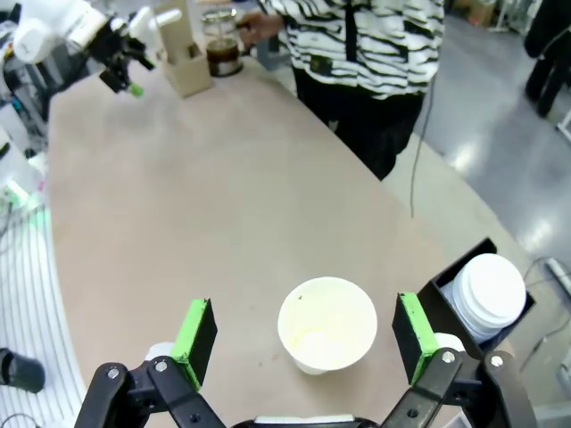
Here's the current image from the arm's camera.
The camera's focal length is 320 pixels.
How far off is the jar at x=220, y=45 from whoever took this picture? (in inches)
28.0
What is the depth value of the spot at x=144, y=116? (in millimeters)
695
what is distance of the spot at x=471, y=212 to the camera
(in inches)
65.1
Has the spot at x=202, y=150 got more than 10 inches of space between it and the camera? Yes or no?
Yes
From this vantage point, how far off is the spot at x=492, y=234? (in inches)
61.9
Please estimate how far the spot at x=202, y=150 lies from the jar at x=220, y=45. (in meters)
0.302
